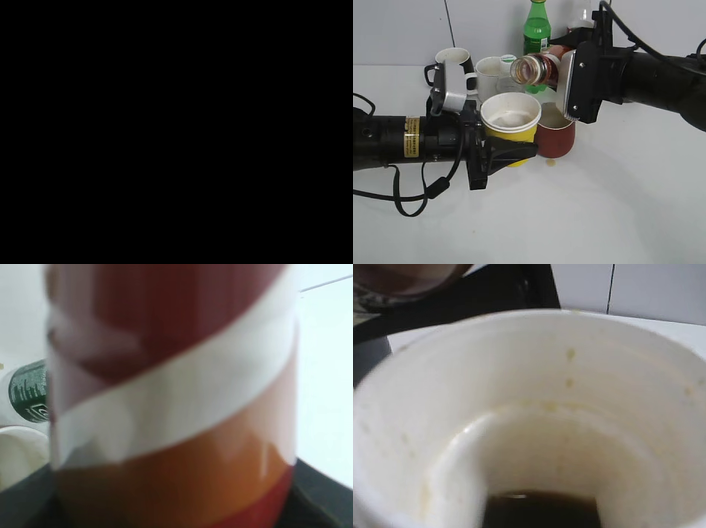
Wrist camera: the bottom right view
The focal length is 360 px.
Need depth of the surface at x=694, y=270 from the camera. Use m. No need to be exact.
0.59
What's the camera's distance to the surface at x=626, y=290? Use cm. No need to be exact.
64
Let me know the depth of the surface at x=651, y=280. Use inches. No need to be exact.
24
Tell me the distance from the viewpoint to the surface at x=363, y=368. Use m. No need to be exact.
0.40
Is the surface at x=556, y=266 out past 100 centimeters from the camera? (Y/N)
N.
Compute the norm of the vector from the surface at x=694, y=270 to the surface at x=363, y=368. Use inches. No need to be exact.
20
